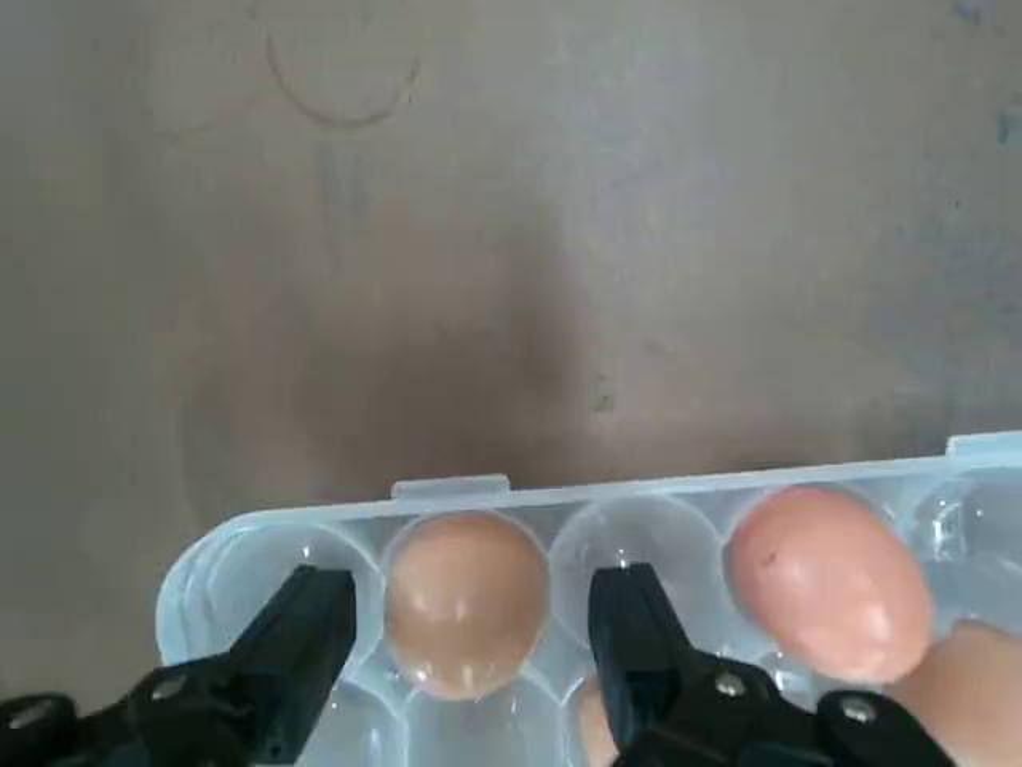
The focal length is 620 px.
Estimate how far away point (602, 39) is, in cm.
17.0
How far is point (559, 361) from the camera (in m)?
0.187
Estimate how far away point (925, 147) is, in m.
0.174
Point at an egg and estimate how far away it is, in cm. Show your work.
Pixel: (839, 592)
Opposite edges: (776, 640), (891, 534)
Apparent span = √((891 − 776)² + (640 − 534)²) = 156 px
True span ≈ 3.9 cm
Depth = focal length × true span / apparent span = 620 × 3.9 / 156 = 15.5 cm
